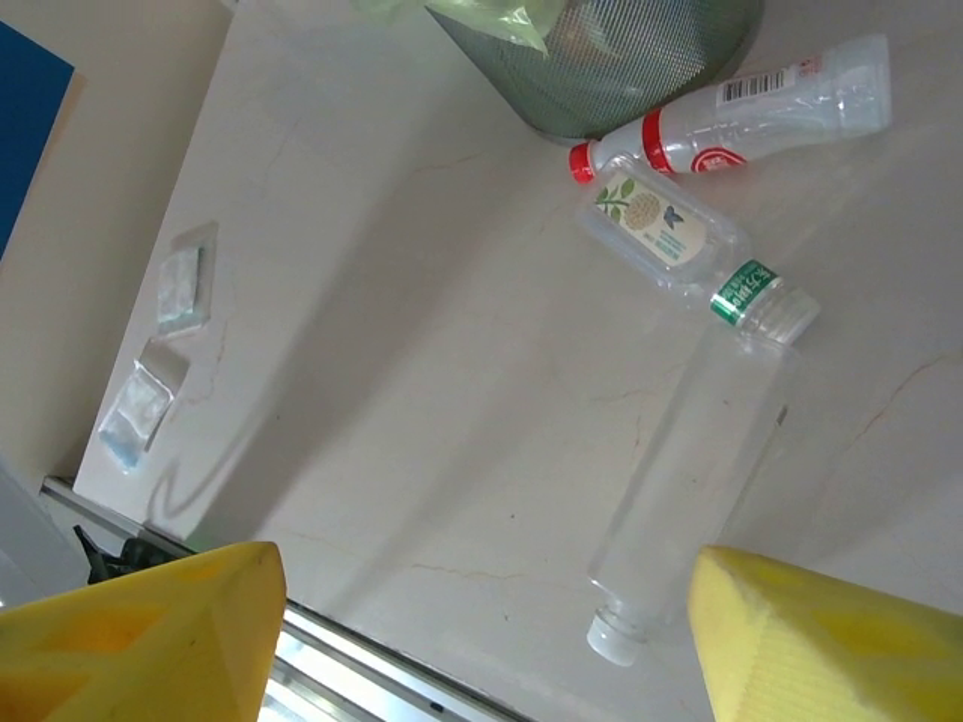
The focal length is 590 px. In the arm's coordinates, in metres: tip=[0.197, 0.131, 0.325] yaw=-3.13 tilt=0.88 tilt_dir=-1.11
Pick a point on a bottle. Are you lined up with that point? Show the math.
Bottle: pixel (831, 97)
Going straight down, the gripper lands at: (722, 552)
Offset right in the image ~ 0.096 m
Offset up in the image ~ 0.256 m
Image right, in the arm's axes = (cos(yaw), sin(yaw)) = (cos(-3.13), sin(-3.13)) = (-1.000, -0.012)
Image up, in the arm's axes = (-sin(yaw), cos(yaw)) = (0.012, -1.000)
Move = offset right * image right + offset up * image up = 0.096 * (-1.000, -0.012) + 0.256 * (0.012, -1.000) = (-0.093, -0.257) m
New position = tip + move = (0.197, 0.131) + (-0.093, -0.257) = (0.104, -0.126) m
Length of the move = sqrt((-0.093)**2 + (-0.257)**2) = 0.273 m
Lined up (within 0.02 m)? 0.273 >= 0.02, so no
